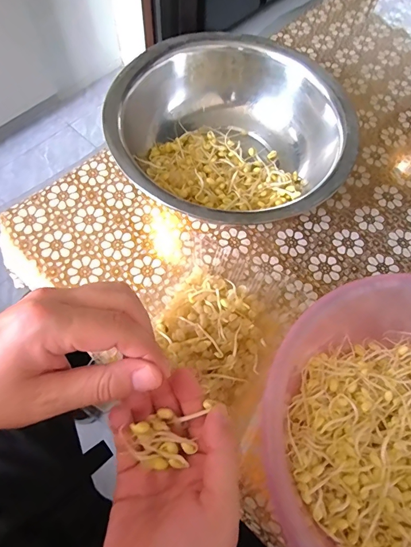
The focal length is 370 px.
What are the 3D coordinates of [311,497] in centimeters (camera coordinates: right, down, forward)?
(9.3, 19.6, 32.4)

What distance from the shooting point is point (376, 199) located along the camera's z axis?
0.502m

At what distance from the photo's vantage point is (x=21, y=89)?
134.2 cm

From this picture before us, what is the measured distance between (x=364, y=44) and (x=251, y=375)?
0.601 m

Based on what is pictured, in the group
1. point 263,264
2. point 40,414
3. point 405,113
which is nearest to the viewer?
point 40,414

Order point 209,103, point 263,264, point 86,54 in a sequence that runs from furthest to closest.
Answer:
1. point 86,54
2. point 209,103
3. point 263,264

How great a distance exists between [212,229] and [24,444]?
0.387 metres

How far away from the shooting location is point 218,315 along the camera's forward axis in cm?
39.3

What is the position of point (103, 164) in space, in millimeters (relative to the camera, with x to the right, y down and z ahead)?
(-138, -147, 499)

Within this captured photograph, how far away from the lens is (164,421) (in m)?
0.277

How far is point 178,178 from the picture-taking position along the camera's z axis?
0.446 meters

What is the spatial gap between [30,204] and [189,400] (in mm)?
335

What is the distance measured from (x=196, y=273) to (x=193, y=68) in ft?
0.891

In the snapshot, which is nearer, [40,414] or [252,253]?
[40,414]

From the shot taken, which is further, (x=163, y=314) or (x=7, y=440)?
(x=7, y=440)

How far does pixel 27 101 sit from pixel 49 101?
8.5cm

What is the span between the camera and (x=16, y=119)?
1.385 m

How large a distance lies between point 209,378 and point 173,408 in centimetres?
8.9

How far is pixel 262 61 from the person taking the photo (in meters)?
0.488

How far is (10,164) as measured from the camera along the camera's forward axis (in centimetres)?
142.1

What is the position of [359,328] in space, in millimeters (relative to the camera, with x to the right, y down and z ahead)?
(171, 61, 411)

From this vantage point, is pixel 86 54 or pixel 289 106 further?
pixel 86 54

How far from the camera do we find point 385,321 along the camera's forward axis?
0.423 metres
